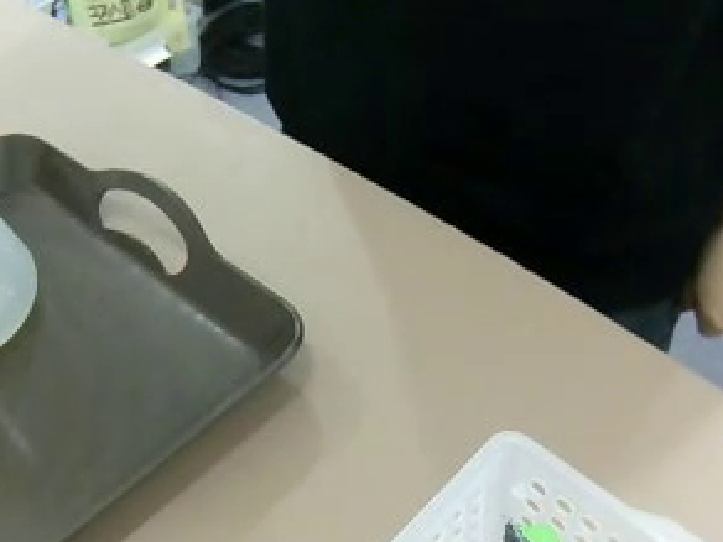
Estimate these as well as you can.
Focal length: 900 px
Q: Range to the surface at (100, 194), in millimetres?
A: The camera is 514 mm from the surface at (100, 194).
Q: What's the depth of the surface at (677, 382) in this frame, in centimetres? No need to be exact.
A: Approximately 43 cm.
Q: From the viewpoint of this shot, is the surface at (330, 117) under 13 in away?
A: No
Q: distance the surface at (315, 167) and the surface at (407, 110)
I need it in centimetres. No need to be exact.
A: roughly 7 cm
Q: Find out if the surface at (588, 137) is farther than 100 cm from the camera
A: No
